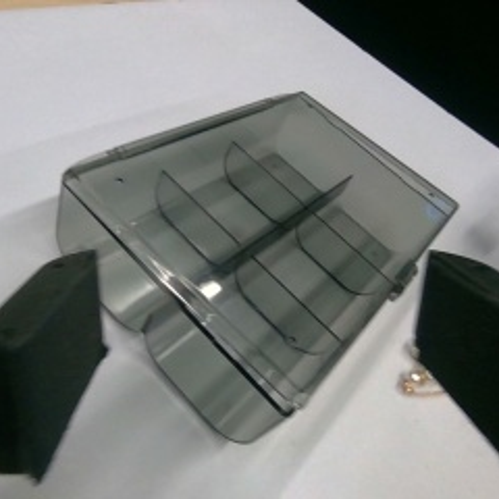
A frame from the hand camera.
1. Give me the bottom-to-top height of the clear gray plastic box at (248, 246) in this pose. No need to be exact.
48 millimeters.
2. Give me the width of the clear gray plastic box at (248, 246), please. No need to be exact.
130 millimeters.
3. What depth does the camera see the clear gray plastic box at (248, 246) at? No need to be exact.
254 millimeters.
